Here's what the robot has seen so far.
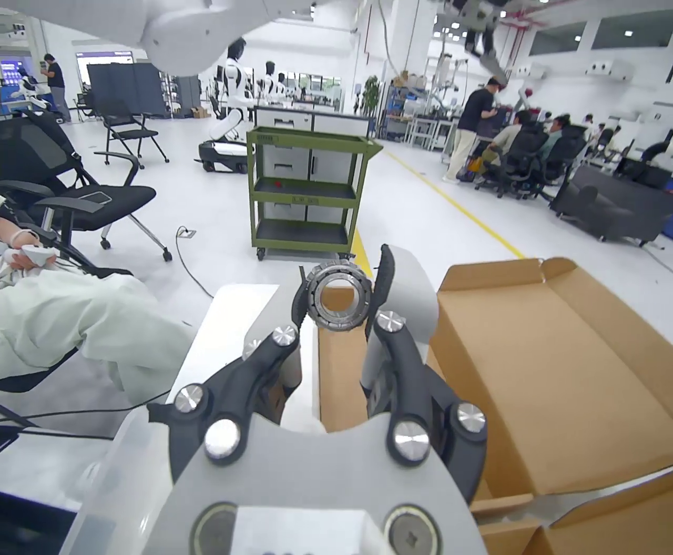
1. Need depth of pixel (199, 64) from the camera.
33 centimetres.
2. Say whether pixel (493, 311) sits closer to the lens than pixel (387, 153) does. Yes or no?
Yes.
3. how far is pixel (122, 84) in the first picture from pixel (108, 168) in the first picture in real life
309 centimetres.
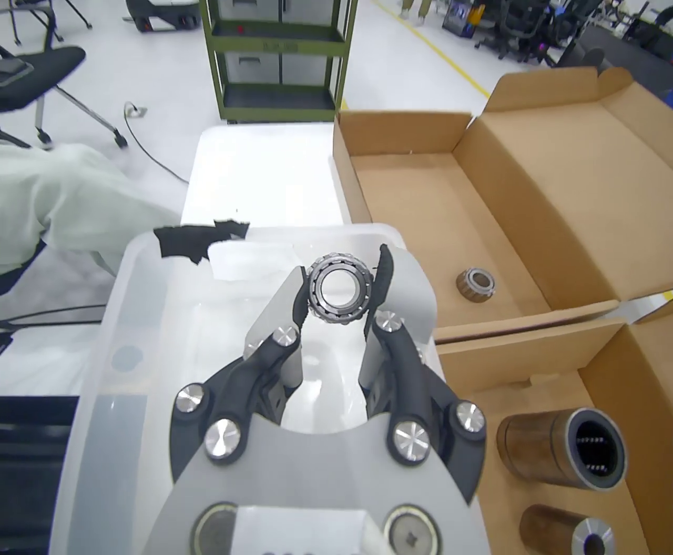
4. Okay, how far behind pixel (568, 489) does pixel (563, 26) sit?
221 centimetres.
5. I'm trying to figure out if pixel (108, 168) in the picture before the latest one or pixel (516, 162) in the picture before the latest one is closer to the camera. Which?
Pixel (108, 168) in the picture before the latest one.
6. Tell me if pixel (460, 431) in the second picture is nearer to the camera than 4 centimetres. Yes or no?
No.
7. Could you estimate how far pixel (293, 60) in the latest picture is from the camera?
130 centimetres.
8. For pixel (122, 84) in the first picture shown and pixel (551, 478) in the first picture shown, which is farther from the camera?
Pixel (122, 84) in the first picture shown.
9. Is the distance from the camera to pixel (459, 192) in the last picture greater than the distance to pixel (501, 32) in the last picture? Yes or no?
No.
